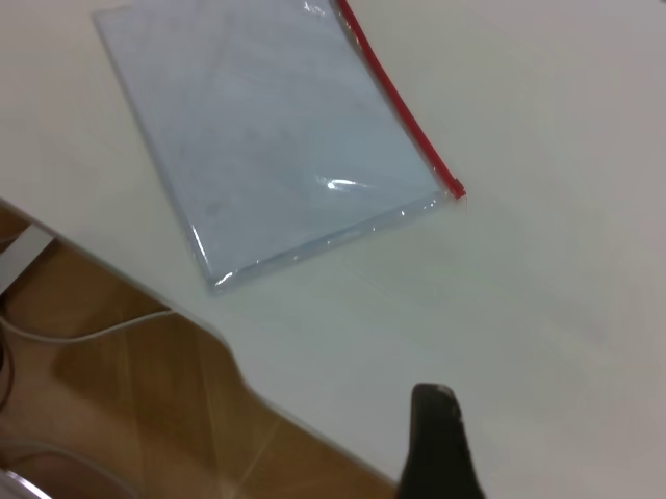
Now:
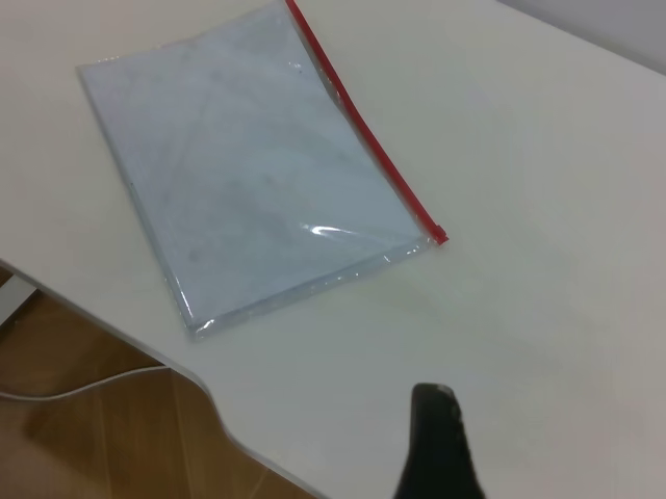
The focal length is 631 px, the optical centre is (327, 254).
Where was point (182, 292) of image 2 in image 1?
[200, 245]
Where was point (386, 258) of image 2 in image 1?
[403, 212]
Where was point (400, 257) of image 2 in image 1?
[416, 211]
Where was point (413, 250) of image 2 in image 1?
[430, 204]
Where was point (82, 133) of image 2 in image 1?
[97, 83]
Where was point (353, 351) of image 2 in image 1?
[368, 306]
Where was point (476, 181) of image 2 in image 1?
[496, 132]
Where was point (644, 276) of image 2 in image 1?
[665, 230]
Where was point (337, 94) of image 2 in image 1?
[355, 40]
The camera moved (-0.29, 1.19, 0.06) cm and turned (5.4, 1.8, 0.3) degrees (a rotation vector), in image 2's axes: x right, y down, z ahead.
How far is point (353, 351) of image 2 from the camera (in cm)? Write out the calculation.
Same point in image 1: (368, 306)
Lens distortion: small
Without the rotation = (368, 306) rotated by (-5.4, -1.8, -0.3) degrees = (349, 366)
Parallax in y = 366 - 351 = 15 px
Pixels from centre = 366 - 254 = 112 px
Depth = (focal length * move down - pixels from centre * move ahead) / parallax = (631 * 1.19 - 112 * 0.06) / 15 = (750.89 - 6.72) / 15 = 744.17 / 15 = 49.6 cm
